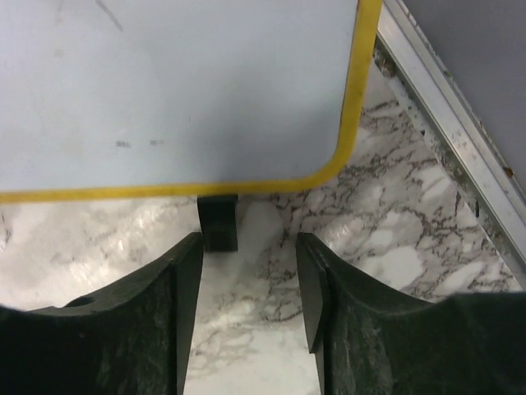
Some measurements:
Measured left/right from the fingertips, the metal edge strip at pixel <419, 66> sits 3.3 inches right.
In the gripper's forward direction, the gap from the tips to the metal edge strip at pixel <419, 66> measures 2.6 inches.
